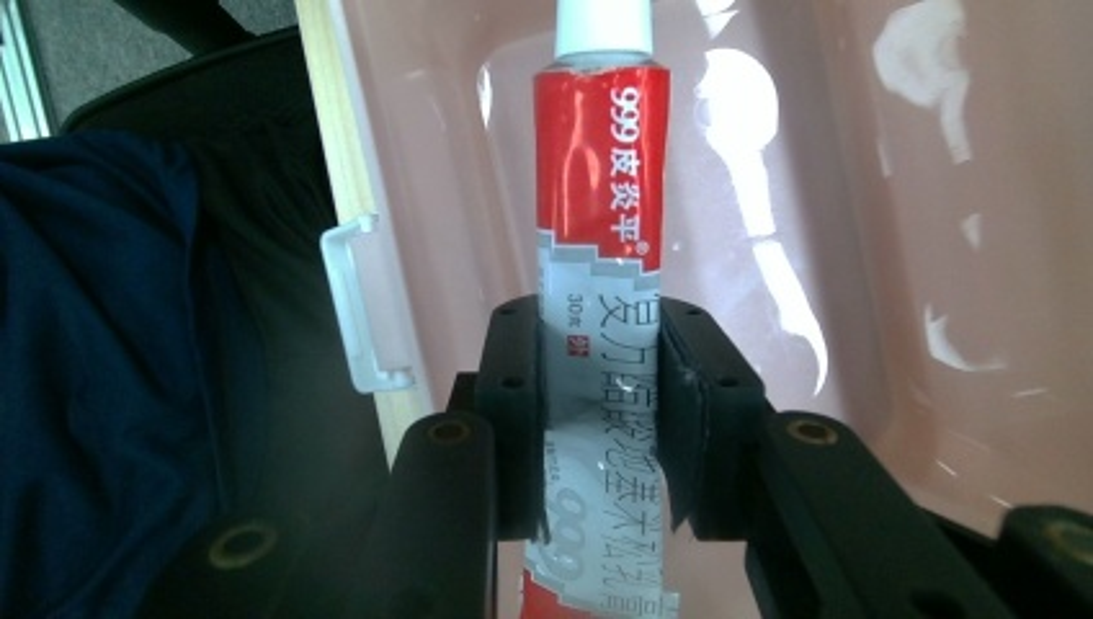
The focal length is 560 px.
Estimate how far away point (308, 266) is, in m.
0.336
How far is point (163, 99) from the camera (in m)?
0.437
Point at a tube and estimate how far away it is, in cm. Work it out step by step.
Pixel: (594, 566)
Opposite edges: (540, 309), (658, 309)
Size in pixels = 658 - 540 = 118 px
Real size: about 2.0 cm
Depth = focal length * real size / size in pixels = 560 * 2.0 / 118 = 9.5 cm
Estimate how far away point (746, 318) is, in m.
0.239
